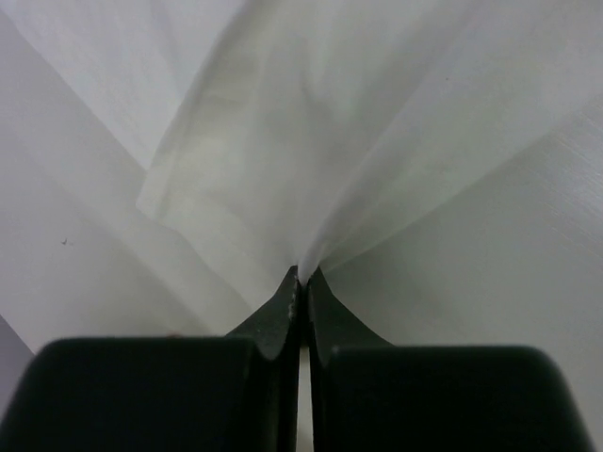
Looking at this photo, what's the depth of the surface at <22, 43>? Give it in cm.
Its depth is about 19.8 cm.
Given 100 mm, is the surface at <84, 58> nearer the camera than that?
No.
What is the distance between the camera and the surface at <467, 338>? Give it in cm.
Somewhere near 12.6 cm.
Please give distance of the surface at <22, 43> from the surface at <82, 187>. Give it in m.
That's roughly 0.081 m.
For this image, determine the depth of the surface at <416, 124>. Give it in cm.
Close to 11.0 cm.
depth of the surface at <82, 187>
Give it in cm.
Approximately 21.7 cm.
